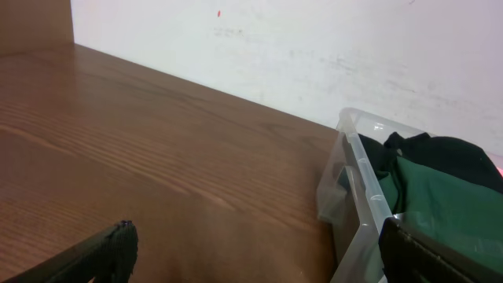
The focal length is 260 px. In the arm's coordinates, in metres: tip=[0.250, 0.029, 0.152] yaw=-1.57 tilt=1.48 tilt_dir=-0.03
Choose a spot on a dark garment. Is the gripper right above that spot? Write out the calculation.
Dark garment: pixel (448, 154)
Where the gripper would land: below the image
Gap right in the image ≈ 0.247 m
Gap up in the image ≈ 0.183 m
Image right, in the arm's axes = (cos(yaw), sin(yaw)) = (cos(-1.57), sin(-1.57)) = (0.001, -1.000)
Image up, in the arm's axes = (-sin(yaw), cos(yaw)) = (1.000, 0.001)
Move = gap right × image right + gap up × image up = 0.247 × (0.001, -1.000) + 0.183 × (1.000, 0.001) = (0.183, -0.247) m
Goal = tip + move = (0.250, 0.029) + (0.183, -0.247) = (0.433, -0.218) m
Distance to move = √(0.183² + (-0.247)²) = 0.307 m
Lined up (within 0.02 m)? 0.307 ≥ 0.02, so no
